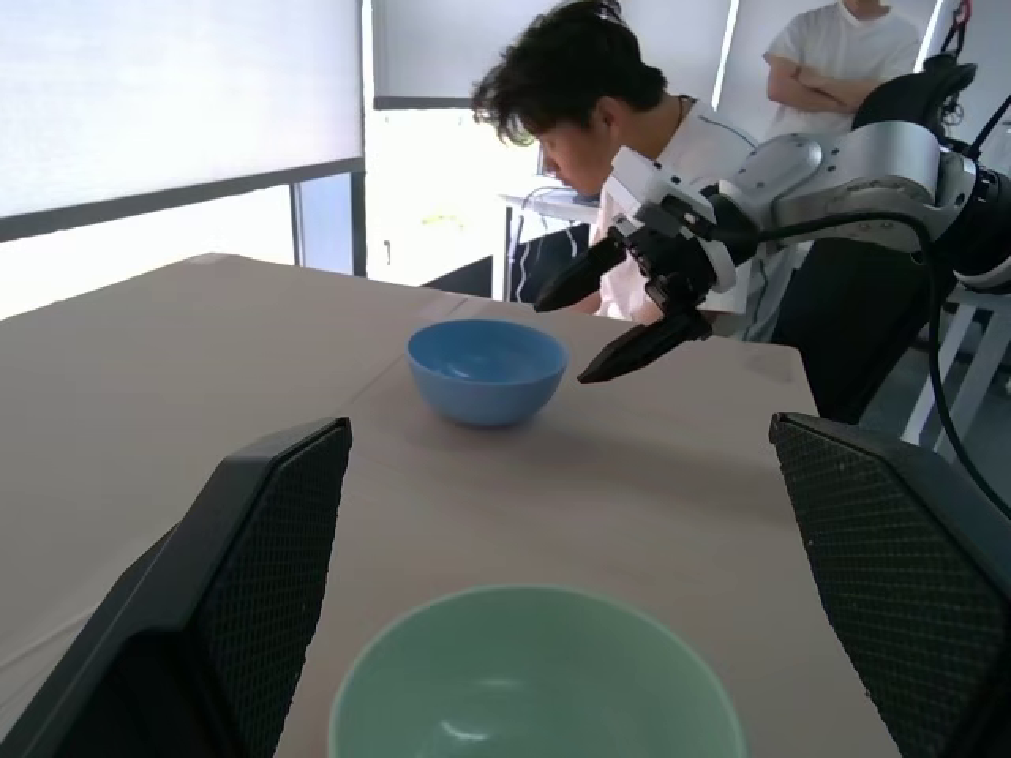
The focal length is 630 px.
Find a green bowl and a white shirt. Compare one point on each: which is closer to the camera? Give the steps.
Green bowl: at (496, 671), depth ≈ 28.1 cm
White shirt: at (826, 40), depth ≈ 166.7 cm
Comparison: 28.1 < 166.7
Closer to the camera: green bowl
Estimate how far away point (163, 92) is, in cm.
94.2
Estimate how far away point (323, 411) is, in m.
0.505
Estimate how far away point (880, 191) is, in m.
0.350
